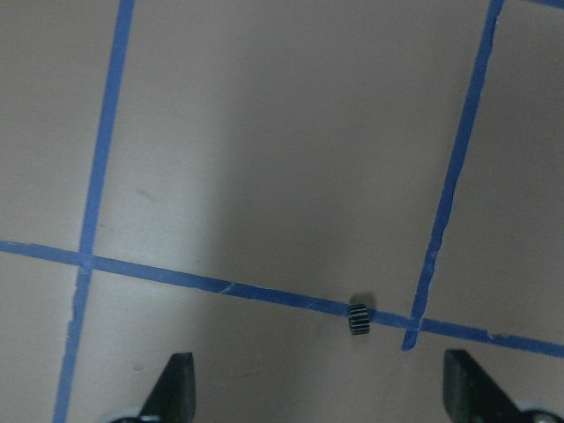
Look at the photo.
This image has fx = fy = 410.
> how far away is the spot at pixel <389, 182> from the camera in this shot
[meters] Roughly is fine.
0.29 meters
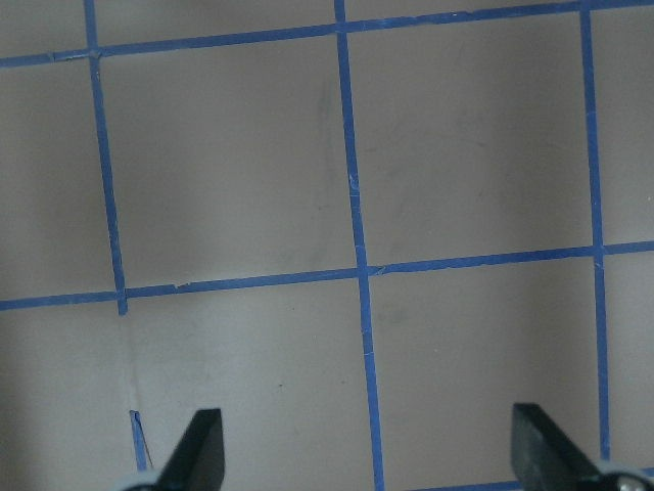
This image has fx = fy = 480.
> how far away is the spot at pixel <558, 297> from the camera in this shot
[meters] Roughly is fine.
0.48 meters
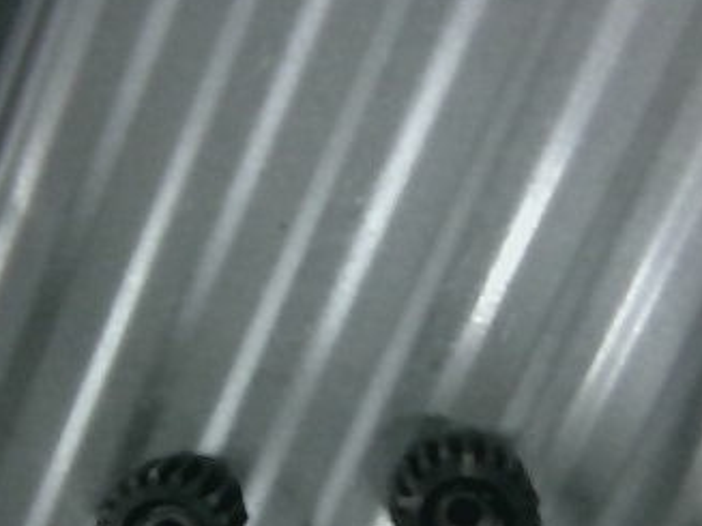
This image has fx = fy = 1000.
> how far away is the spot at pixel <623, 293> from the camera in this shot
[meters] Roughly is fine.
0.15 meters
